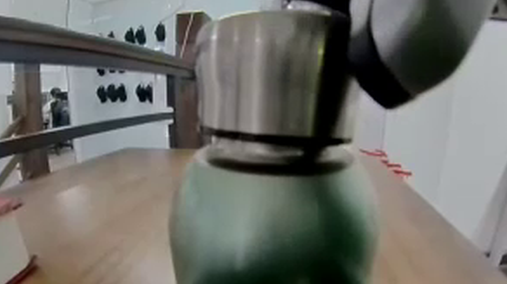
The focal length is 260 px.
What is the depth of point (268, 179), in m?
0.075
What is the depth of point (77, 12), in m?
2.711
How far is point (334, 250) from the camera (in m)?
0.074
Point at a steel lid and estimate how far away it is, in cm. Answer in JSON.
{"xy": [268, 82], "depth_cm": 6.9}
